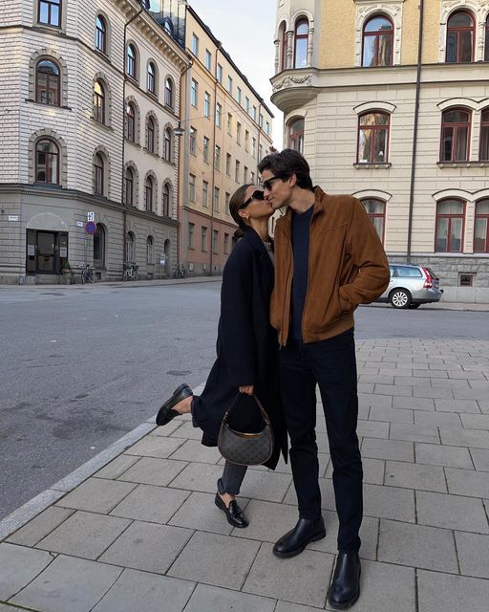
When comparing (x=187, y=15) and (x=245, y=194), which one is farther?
(x=187, y=15)

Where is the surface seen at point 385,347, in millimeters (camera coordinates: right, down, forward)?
(2232, 658, 8578)

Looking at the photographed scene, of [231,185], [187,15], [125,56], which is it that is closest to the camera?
[125,56]

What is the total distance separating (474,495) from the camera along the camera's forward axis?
10.2 feet

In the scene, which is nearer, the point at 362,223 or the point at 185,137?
the point at 362,223

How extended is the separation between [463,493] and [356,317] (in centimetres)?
1122

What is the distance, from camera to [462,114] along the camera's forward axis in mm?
22906

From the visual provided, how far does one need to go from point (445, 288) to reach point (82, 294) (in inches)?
569

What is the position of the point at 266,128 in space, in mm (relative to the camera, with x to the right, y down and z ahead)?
(2568, -20268, 61938)

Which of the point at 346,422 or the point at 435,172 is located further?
the point at 435,172

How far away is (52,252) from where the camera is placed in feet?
91.0

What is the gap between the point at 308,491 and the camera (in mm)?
2654

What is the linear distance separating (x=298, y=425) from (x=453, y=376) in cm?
439

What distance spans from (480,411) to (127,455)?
10.3ft

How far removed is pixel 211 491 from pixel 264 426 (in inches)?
32.0

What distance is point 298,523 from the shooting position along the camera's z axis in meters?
2.62

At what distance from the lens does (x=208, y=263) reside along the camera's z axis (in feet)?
150

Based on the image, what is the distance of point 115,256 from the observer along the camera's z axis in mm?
31469

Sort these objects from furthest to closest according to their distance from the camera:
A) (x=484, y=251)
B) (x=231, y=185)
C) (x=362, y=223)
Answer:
(x=231, y=185) > (x=484, y=251) > (x=362, y=223)

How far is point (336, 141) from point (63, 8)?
15279 mm

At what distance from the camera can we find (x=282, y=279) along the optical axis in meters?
2.46

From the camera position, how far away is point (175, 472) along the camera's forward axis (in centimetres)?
342

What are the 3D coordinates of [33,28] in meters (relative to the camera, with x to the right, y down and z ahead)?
(-10.20, -13.44, 26.22)
